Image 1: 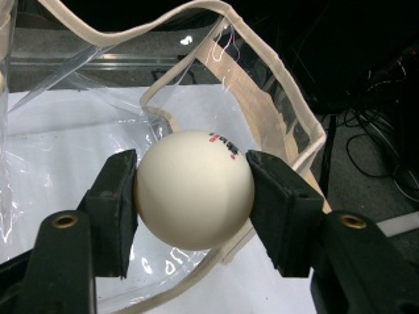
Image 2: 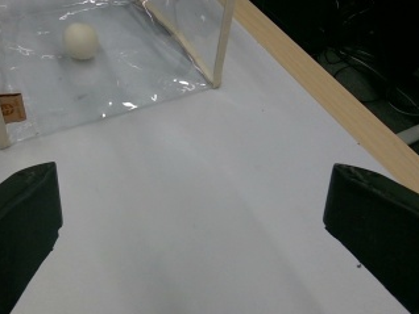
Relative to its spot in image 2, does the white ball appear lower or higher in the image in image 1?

lower

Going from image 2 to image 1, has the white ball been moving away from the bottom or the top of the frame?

the top

